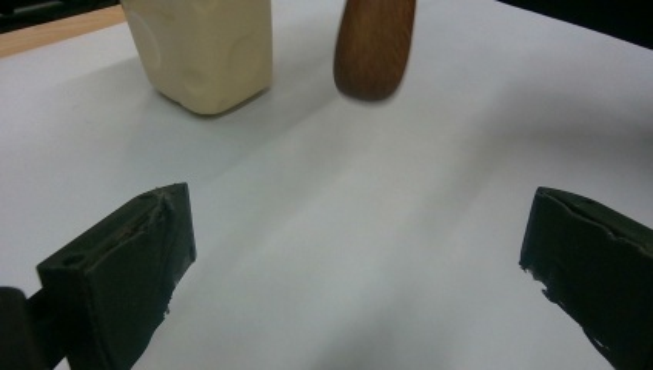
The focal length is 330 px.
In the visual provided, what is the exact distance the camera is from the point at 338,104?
287 millimetres

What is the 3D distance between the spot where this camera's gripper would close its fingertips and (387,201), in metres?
0.111

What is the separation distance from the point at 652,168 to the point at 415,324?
25.5 centimetres

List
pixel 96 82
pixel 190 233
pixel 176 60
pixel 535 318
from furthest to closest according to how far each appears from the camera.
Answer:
pixel 96 82, pixel 176 60, pixel 535 318, pixel 190 233

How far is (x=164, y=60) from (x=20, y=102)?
0.405ft

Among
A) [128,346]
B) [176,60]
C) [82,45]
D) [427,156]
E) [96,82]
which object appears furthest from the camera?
[82,45]

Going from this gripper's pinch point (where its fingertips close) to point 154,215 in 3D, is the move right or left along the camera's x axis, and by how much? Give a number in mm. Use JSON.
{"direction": "left", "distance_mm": 48}

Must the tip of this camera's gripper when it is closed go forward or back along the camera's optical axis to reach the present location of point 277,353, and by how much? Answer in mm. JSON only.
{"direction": "forward", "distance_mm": 40}

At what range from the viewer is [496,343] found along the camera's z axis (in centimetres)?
16.5

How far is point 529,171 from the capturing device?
9.89 inches

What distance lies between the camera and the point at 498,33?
422 millimetres

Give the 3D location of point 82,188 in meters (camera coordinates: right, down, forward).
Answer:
(-0.150, 0.003, 0.204)

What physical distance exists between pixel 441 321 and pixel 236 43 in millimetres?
214

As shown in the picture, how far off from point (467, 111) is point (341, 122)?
4.65 inches

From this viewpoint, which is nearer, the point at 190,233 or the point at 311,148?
the point at 190,233

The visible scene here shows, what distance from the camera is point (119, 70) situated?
0.961ft

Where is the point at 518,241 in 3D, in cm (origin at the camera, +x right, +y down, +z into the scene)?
(12.1, 3.6, 20.7)

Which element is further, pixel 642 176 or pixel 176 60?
pixel 642 176

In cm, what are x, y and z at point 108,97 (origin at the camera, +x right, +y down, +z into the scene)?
(-17.4, -7.0, 26.7)

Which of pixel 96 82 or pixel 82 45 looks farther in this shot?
pixel 82 45

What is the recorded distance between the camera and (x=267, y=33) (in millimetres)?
248

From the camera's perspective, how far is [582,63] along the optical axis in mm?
386

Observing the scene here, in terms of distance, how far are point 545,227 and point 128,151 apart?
0.242 m

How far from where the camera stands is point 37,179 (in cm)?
20.5

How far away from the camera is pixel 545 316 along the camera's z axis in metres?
0.176

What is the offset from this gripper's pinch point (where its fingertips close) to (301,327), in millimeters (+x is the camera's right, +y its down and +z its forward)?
(-22, 63, 49)

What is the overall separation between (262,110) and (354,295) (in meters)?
0.168
